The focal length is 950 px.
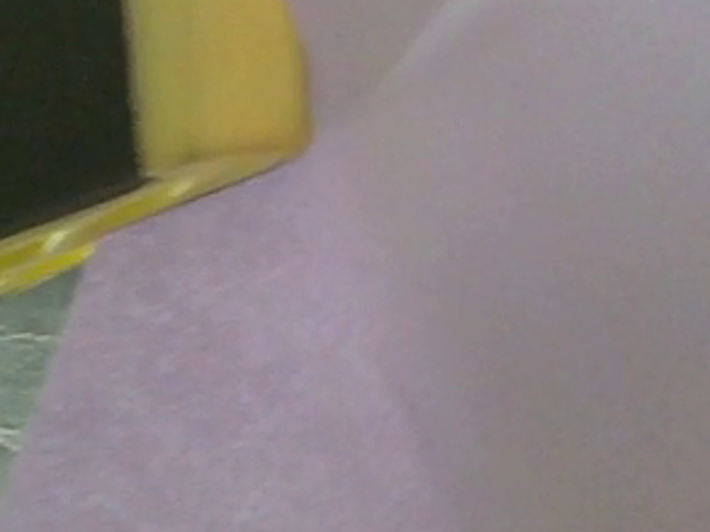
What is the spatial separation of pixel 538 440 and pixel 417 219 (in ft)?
0.09

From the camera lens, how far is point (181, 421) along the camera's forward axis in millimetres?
125

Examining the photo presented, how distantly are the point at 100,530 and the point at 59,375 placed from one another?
2.3 cm

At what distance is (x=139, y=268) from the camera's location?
12.6cm

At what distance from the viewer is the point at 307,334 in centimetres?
11.8

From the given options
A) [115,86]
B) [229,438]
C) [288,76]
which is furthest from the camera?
[229,438]

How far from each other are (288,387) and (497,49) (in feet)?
0.15

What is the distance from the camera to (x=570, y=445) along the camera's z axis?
0.351 feet

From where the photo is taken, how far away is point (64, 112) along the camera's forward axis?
70 mm

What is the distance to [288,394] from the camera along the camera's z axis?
0.12 metres

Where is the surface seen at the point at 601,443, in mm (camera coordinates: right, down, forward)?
(26, 19, 106)

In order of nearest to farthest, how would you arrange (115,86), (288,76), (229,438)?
(115,86)
(288,76)
(229,438)

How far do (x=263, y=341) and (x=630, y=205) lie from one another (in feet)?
0.15

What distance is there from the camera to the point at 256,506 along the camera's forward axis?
0.402 feet

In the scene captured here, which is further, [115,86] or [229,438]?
[229,438]

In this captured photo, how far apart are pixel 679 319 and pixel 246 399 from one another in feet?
0.17

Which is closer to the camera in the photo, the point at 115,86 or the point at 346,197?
the point at 115,86

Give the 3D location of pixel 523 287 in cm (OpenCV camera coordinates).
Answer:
(1.8, 0.3, 10.8)

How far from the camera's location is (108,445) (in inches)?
5.14

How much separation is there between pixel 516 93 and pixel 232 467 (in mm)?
58

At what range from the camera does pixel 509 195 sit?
0.11 m

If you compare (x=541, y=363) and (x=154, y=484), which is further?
(x=154, y=484)

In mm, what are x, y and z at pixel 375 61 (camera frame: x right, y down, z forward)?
(2, -23, 112)
